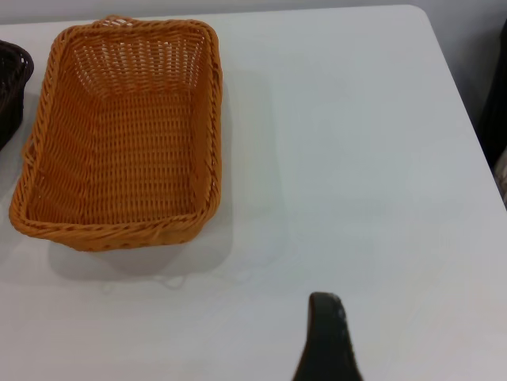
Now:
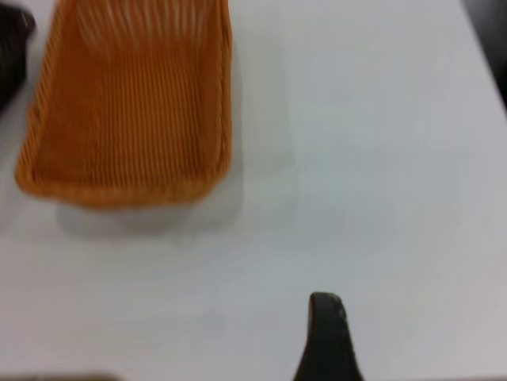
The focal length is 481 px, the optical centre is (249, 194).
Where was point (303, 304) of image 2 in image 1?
[293, 345]
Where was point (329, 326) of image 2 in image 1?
on the gripper
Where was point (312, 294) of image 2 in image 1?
on the gripper
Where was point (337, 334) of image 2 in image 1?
on the gripper
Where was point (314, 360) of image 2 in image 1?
on the gripper
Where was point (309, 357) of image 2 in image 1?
on the gripper
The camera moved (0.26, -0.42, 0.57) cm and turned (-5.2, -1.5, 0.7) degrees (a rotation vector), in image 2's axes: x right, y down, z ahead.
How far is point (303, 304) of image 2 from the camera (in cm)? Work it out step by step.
Same point in image 1: (293, 345)
Lens distortion: small
With the camera's turn undone = (293, 345) rotated by (5.2, 1.5, -0.7) degrees = (306, 298)
Shift in y = 298 - 304 = -6 px, too small to triangulate
Estimated depth ≈ 40.0 cm
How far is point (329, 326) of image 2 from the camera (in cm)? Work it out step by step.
Same point in image 1: it moves with the camera, so can't triangulate
Estimated depth ≈ 10.4 cm
